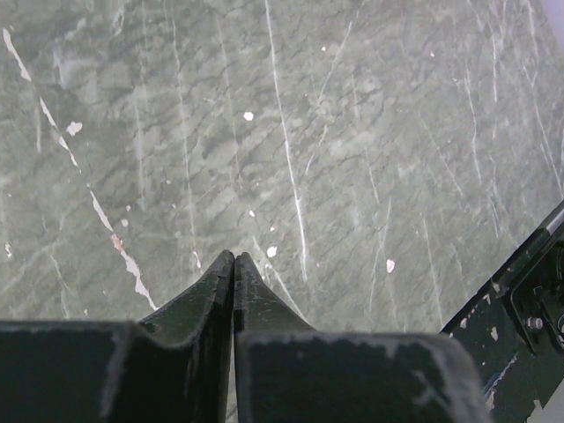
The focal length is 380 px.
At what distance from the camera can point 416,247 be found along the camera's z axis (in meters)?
0.326

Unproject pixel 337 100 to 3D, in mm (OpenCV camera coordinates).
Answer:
(43, -89, 308)

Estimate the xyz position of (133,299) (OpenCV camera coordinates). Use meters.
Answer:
(-0.083, 0.049, 0.207)

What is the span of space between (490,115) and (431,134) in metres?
0.100

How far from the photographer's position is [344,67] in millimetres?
319

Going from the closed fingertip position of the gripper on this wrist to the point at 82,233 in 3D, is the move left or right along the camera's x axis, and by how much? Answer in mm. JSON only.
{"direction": "left", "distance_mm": 91}

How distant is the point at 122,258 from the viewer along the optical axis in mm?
207

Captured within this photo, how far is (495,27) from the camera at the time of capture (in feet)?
1.477

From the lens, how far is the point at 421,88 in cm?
36.5

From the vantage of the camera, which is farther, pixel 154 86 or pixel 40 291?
pixel 154 86

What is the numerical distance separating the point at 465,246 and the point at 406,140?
0.365 feet

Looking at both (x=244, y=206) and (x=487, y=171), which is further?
(x=487, y=171)

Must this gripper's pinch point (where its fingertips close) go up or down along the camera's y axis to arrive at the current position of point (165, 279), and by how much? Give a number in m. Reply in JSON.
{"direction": "down", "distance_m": 0.022}

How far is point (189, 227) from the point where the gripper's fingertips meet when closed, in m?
0.091

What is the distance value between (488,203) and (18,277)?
39.5cm

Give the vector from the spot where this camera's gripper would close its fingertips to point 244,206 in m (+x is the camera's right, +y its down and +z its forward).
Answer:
(-0.007, -0.022, 0.103)

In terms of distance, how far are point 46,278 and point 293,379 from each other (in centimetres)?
19.9

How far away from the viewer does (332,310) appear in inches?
10.77

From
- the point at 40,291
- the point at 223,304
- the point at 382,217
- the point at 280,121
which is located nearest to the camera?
the point at 223,304

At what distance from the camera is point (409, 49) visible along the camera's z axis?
0.366 m

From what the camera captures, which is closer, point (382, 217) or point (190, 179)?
point (190, 179)

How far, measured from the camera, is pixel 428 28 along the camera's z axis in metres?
0.386

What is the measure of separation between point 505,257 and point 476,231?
48 millimetres

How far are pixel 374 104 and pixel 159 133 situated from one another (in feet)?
0.616

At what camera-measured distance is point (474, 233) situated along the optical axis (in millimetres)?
368

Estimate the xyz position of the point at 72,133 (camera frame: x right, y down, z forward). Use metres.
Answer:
(-0.118, -0.044, 0.204)

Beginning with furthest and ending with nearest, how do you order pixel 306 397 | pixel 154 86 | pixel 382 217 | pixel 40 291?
pixel 382 217 → pixel 154 86 → pixel 40 291 → pixel 306 397
